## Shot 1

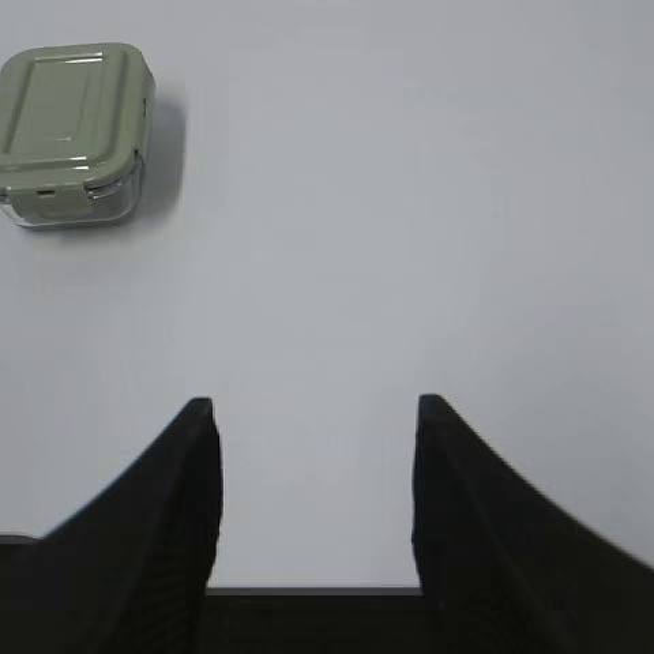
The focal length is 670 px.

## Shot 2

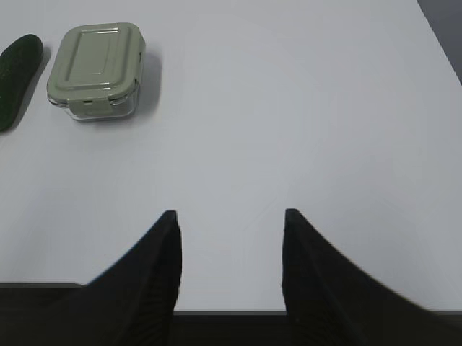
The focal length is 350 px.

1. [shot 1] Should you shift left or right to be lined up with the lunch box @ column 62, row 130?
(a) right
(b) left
(b) left
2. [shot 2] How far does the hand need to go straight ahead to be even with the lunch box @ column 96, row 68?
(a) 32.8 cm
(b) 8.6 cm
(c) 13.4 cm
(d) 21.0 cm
(a) 32.8 cm
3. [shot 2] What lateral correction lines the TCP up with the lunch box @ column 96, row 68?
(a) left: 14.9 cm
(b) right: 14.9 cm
(a) left: 14.9 cm
